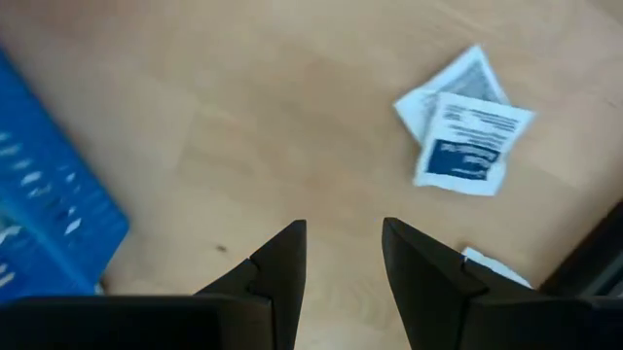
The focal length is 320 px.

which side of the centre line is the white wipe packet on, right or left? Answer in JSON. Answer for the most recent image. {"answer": "right"}
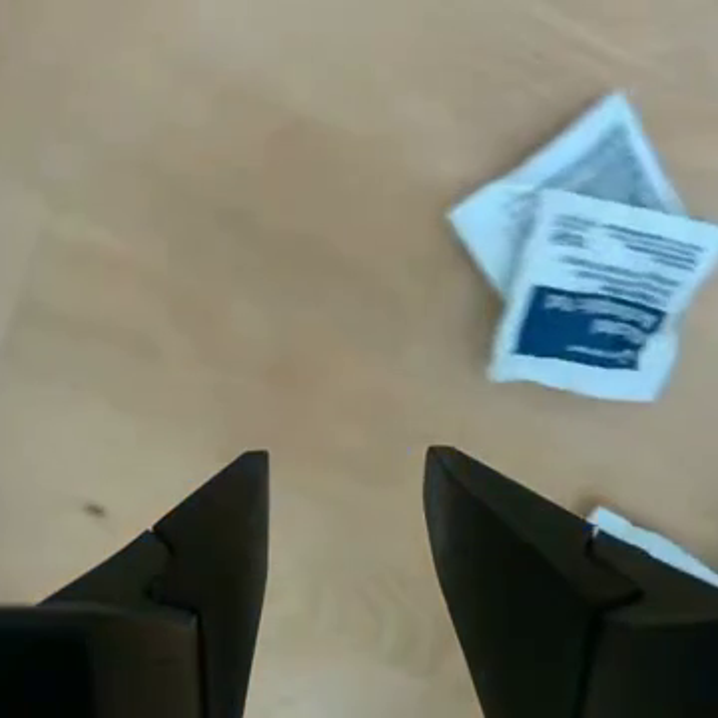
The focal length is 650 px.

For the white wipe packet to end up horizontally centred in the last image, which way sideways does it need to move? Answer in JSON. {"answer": "left"}
